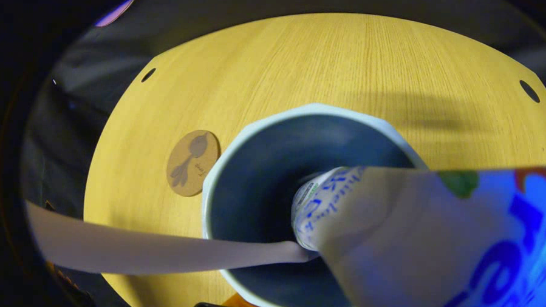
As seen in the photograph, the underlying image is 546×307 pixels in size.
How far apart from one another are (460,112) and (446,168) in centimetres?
8.0

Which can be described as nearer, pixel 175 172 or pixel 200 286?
pixel 200 286

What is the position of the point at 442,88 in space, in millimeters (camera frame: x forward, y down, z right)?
(145, -94, 179)

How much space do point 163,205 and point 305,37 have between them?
1.063ft

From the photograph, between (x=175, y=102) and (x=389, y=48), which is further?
(x=175, y=102)

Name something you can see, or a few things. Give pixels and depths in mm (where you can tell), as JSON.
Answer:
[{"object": "pale blue cup", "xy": [266, 155]}, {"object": "round coaster", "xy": [192, 154], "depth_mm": 211}]

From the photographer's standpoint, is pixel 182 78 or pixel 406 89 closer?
pixel 406 89

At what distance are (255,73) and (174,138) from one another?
14.4cm

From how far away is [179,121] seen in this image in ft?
0.832

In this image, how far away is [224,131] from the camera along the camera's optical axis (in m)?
0.212

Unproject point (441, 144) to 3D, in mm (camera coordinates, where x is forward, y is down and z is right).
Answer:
(127, -16, 149)

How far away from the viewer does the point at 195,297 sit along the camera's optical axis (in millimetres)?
154

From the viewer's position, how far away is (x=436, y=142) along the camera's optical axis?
129 millimetres

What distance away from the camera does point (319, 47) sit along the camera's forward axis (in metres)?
0.224

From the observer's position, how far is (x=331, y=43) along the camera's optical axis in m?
0.221

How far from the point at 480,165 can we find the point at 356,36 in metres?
0.249

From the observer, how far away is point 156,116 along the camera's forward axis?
28.9 cm

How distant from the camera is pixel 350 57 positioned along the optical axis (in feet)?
0.656
